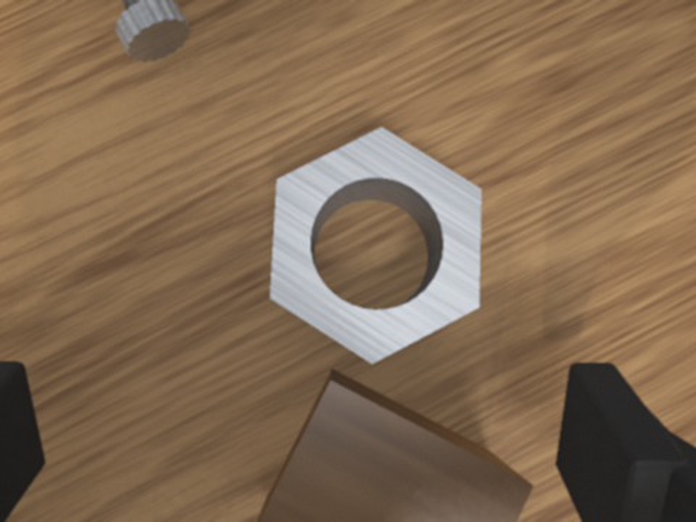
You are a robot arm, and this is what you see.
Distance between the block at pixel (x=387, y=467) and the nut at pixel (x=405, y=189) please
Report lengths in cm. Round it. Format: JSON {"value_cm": 5}
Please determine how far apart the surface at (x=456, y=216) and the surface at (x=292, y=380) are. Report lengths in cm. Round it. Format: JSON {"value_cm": 5}
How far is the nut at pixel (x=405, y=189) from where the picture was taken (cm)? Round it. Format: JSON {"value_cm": 12}
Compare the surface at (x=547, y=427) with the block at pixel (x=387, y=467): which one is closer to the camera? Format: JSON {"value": "block at pixel (x=387, y=467)"}
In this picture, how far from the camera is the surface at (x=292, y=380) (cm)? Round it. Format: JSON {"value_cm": 13}
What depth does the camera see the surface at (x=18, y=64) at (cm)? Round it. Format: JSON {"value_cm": 14}
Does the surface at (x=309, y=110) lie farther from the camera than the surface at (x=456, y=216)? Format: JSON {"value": true}
